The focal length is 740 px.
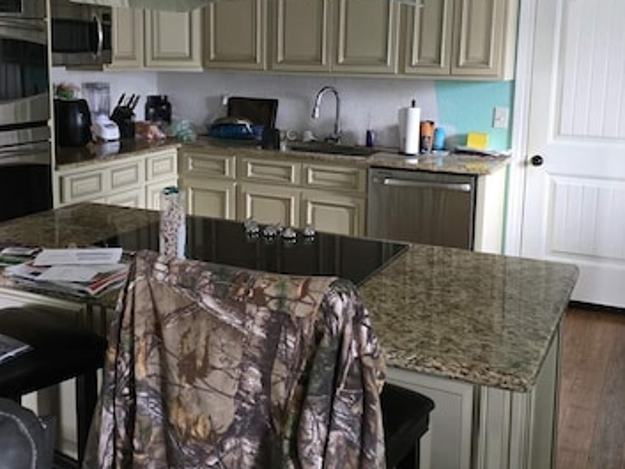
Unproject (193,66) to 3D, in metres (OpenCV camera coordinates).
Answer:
(-0.80, -1.14, 4.87)

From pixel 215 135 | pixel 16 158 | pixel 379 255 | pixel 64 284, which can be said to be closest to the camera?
pixel 64 284

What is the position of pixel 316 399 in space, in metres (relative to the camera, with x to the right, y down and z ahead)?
(0.00, 0.26, 1.21)

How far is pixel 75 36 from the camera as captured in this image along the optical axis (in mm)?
4067

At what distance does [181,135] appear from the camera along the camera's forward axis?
16.3 ft

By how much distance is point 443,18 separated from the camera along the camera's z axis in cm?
417

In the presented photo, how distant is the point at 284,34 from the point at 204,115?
1.03 m

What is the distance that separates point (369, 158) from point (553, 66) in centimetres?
118

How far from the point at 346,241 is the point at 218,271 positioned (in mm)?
1237

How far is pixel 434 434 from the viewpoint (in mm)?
1771

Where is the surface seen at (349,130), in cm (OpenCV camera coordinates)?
(24, -69, 488)

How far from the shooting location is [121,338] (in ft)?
4.35

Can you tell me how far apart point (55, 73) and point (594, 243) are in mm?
3417

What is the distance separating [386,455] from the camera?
1.45m

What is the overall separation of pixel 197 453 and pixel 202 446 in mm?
19

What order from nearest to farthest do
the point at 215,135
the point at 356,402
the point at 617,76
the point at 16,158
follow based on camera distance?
the point at 356,402, the point at 16,158, the point at 617,76, the point at 215,135

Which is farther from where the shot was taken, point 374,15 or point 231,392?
point 374,15

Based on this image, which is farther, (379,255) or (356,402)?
(379,255)

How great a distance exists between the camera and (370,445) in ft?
4.06

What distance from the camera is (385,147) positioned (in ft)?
15.6

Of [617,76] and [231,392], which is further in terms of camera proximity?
[617,76]

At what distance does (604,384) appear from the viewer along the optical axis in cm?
357

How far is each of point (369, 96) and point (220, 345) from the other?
3723 millimetres
